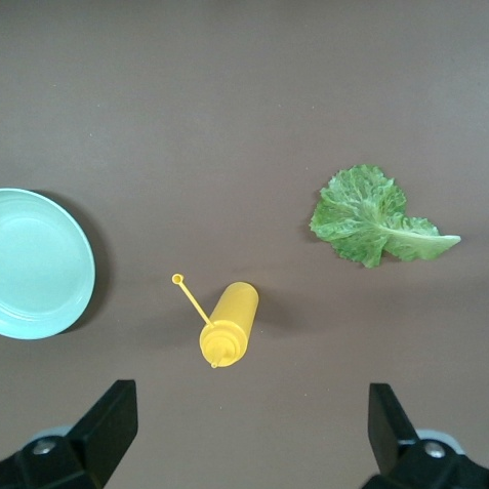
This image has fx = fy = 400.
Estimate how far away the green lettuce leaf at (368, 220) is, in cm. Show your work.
Actual size ≈ 13.9 cm
Opposite edges: (328, 185), (413, 258)
Size in pixels = sqrt((413 - 328)^2 + (258 - 185)^2) = 112 px
Depth = focal length * actual size / size in pixels = 400 * 13.9 / 112 = 49.6 cm
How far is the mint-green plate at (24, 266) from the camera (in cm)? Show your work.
Actual size ≈ 19.8 cm
Opposite edges: (23, 190), (23, 338)
Size in pixels = 338 - 190 = 148 px
Depth = focal length * actual size / size in pixels = 400 * 19.8 / 148 = 53.5 cm
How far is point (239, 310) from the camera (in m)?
0.429
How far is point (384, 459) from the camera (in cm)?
12.5
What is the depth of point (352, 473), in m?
0.577
